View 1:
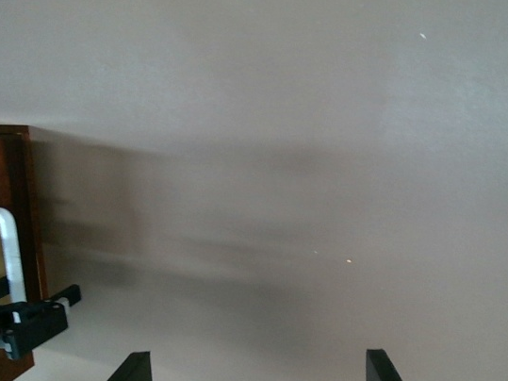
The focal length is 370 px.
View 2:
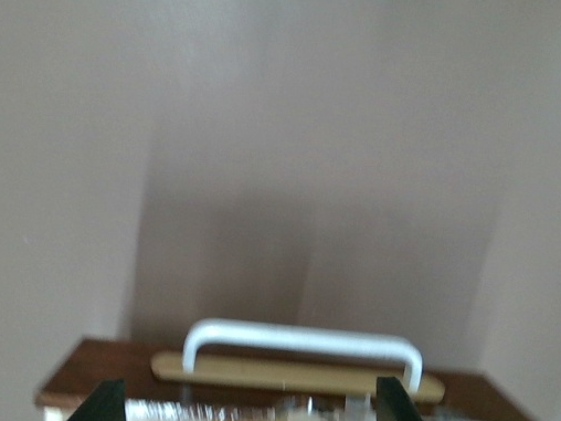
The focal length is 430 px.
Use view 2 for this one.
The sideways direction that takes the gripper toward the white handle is right.
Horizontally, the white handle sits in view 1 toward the left.
